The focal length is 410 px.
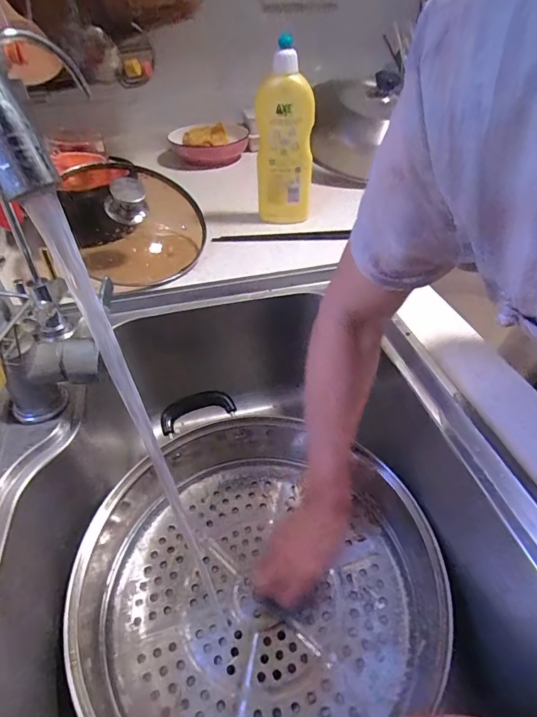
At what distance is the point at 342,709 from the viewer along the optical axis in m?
0.40

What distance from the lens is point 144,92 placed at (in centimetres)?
102.3

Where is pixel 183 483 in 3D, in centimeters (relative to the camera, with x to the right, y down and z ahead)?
(-11.7, 17.0, 56.2)

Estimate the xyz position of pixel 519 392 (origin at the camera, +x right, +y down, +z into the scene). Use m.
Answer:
(0.251, 0.034, 0.416)

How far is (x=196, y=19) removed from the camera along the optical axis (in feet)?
2.88

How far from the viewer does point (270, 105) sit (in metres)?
0.59

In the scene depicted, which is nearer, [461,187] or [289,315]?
[461,187]

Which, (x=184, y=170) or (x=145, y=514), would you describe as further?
(x=184, y=170)

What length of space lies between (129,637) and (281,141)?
677 mm

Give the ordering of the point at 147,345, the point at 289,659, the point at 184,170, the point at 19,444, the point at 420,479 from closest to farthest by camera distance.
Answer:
the point at 19,444 → the point at 289,659 → the point at 420,479 → the point at 147,345 → the point at 184,170

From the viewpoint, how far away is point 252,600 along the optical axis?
46.7cm

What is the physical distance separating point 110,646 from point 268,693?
172 mm

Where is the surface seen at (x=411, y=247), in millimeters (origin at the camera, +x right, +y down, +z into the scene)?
(98, -76, 285)

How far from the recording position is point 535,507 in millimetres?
327

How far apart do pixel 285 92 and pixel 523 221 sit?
49.6 centimetres

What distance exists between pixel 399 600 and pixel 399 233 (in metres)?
0.40

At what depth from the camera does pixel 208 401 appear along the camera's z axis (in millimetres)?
561

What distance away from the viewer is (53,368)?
1.223ft

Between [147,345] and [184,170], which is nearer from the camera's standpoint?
[147,345]

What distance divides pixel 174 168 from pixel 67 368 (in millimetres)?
686

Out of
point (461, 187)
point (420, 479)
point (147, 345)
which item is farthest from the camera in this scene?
point (147, 345)

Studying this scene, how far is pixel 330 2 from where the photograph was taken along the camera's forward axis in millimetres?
1012

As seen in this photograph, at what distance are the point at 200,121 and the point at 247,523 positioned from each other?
1285 mm
